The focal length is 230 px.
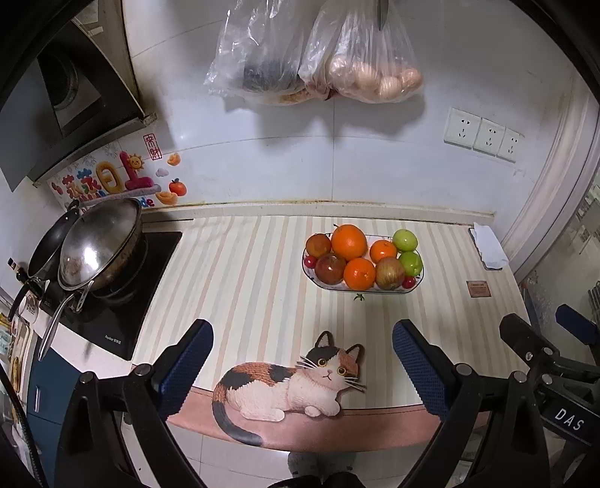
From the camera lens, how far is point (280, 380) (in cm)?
36.4

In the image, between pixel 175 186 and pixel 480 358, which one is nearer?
pixel 480 358

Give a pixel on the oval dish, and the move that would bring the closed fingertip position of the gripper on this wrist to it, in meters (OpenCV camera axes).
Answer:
(419, 280), offset (0.252, 0.020, 0.317)

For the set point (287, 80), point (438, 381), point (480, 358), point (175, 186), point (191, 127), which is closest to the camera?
point (438, 381)

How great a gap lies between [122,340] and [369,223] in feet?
2.31

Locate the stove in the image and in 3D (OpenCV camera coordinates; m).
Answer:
[113,323], at (-0.486, 0.177, 0.425)

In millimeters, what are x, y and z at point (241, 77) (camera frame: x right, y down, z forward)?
(-89, -259, 255)

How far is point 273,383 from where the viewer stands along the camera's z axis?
360mm

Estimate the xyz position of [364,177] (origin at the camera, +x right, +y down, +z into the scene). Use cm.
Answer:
(15.4, -18.9, 52.9)

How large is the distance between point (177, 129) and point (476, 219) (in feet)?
2.87

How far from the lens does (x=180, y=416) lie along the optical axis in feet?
1.02

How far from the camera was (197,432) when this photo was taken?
297 mm

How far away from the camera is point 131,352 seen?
1.256ft

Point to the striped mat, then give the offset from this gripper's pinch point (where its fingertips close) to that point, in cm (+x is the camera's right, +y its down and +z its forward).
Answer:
(262, 270), offset (-9.0, 0.2, 38.9)

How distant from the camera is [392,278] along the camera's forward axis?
1.356ft

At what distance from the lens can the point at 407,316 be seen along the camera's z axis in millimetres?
426

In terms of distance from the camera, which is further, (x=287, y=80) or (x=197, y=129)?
(x=197, y=129)

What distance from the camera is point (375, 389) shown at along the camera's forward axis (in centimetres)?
34.2

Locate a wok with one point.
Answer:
[98, 249]

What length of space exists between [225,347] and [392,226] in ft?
1.67

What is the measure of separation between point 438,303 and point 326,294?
0.25 metres
